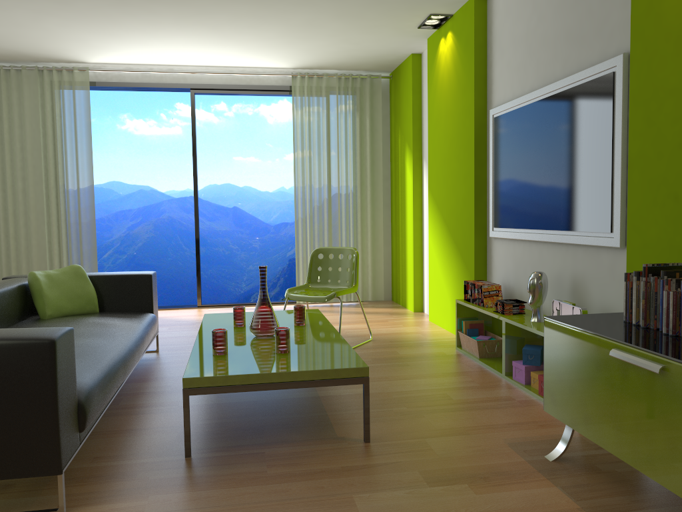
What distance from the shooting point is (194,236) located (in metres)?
12.6

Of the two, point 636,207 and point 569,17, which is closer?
point 636,207

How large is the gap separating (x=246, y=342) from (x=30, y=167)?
4.22m

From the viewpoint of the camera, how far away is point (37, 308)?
3.86 meters

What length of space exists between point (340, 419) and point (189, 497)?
0.98m

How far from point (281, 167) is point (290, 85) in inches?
243

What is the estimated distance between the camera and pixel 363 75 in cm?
668

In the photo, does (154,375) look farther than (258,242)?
No

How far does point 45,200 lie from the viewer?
619cm

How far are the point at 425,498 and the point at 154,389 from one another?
2.01m

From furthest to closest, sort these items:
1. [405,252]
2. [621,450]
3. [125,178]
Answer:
1. [125,178]
2. [405,252]
3. [621,450]

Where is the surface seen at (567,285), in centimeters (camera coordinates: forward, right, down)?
(344, 132, 17)

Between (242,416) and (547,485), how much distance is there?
1520 mm

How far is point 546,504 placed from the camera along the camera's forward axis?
2071 millimetres

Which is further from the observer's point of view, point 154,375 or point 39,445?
point 154,375

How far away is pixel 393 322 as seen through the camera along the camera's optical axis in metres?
5.60

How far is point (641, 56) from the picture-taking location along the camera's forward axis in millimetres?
2611

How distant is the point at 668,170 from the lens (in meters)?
2.46

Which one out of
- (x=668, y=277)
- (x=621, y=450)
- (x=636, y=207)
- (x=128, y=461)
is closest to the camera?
(x=621, y=450)

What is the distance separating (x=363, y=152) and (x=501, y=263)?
2876 mm

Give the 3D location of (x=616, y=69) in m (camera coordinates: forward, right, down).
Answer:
(2.90, 1.35, -0.92)

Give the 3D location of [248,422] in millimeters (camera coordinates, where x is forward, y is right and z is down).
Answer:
(2945, -460, 829)

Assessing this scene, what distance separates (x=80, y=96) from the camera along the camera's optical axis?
6.16 m
